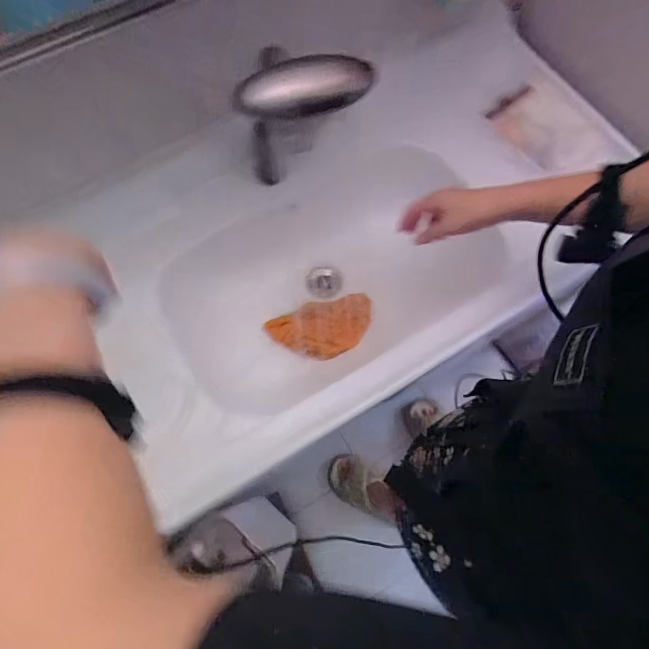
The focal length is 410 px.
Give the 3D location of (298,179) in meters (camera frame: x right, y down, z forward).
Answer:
(-0.044, -0.242, 0.686)

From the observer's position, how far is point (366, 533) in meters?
1.129

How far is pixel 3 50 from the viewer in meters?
0.360

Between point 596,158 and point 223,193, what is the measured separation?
60.5 centimetres

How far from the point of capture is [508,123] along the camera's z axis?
69.6cm

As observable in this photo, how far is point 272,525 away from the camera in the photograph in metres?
1.082

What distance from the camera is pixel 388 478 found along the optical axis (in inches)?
25.64

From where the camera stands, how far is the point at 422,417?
1.261m

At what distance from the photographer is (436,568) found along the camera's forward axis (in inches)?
17.57

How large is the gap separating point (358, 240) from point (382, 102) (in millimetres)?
230

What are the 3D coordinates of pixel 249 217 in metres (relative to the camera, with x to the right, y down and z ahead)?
(-0.127, -0.182, 0.698)

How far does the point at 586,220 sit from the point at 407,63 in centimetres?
38.7

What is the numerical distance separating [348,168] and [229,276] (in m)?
0.276

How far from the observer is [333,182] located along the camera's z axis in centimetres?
70.0

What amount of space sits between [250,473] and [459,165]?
1.984 ft

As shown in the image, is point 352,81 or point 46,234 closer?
point 352,81

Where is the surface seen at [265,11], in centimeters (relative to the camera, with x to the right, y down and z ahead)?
(-7.6, -40.4, 52.9)

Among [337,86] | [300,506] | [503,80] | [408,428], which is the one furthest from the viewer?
[408,428]

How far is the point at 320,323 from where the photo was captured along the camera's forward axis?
0.681 m

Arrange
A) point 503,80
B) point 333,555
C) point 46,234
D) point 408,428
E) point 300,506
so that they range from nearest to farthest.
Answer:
point 46,234
point 503,80
point 333,555
point 300,506
point 408,428

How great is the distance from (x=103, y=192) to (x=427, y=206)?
46.6cm

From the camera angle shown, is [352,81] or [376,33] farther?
[376,33]

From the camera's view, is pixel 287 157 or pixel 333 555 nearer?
pixel 287 157
